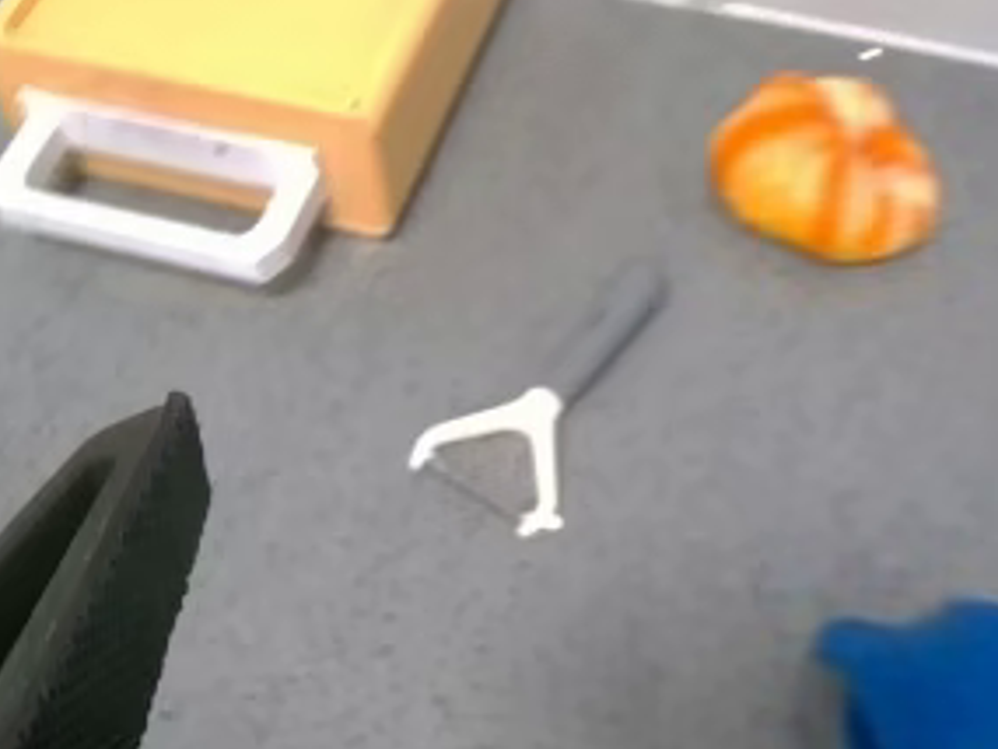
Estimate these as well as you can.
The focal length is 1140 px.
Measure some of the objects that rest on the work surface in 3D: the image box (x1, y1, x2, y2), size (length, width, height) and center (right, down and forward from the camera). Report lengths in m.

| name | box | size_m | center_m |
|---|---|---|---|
| orange bread roll | [711, 74, 938, 262] | [0.096, 0.084, 0.048] | [0.151, -0.089, 0.536] |

